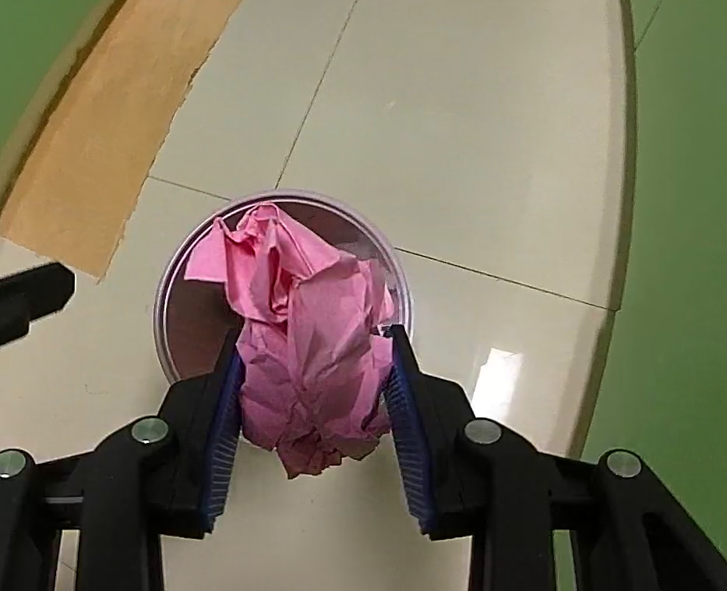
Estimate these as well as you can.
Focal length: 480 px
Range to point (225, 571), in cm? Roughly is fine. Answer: About 52 cm
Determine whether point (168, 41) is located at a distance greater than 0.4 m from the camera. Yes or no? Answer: Yes
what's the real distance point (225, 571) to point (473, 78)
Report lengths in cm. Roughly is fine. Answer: About 75 cm
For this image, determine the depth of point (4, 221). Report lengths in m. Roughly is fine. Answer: About 0.64 m
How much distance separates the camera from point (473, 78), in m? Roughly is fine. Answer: About 0.64 m
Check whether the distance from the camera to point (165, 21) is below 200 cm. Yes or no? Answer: Yes
